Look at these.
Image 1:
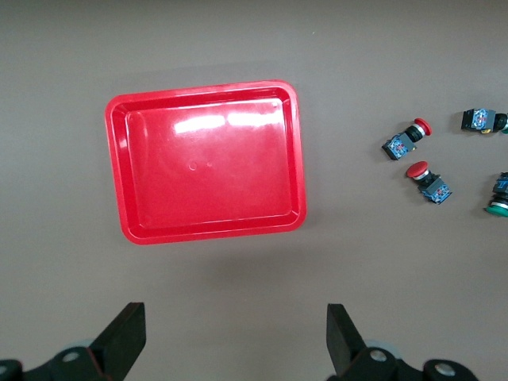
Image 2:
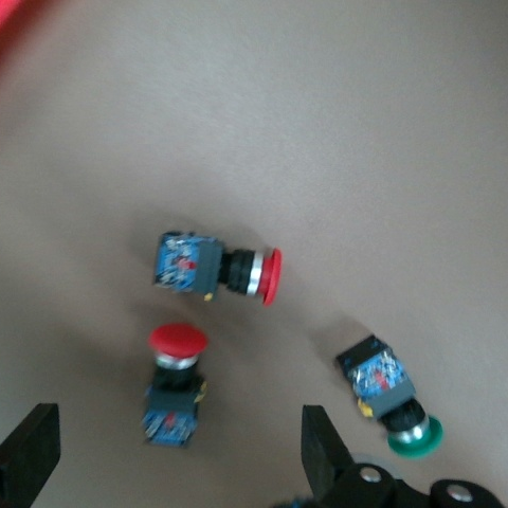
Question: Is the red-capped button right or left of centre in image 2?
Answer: Left

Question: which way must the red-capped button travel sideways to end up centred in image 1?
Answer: Left

